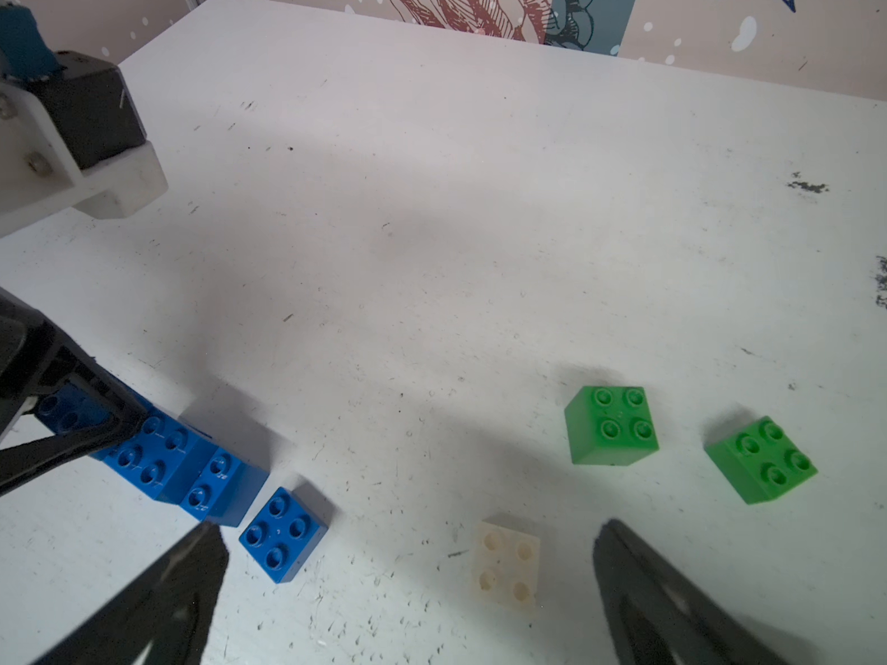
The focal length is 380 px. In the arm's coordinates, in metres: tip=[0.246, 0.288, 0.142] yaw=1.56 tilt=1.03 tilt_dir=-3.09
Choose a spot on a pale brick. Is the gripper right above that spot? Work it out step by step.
Pale brick: at (509, 567)
Where the gripper would land: (435, 561)
Gap right in the picture ≈ 0.037 m
Gap up in the picture ≈ -0.003 m
Picture right, in the arm's axes = (cos(yaw), sin(yaw)) = (cos(1.56), sin(1.56)) = (0.011, 1.000)
Picture up, in the arm's axes = (-sin(yaw), cos(yaw)) = (-1.000, 0.011)
Move = gap right * picture right + gap up * picture up = 0.037 * (0.011, 1.000) + (-0.003) * (-1.000, 0.011) = (0.003, 0.037) m
New position = tip + move = (0.246, 0.288) + (0.003, 0.037) = (0.249, 0.325) m
Length of the move = sqrt(0.003^2 + 0.037^2) = 0.037 m
Lined up (within 0.02 m)? 0.037 >= 0.02, so no
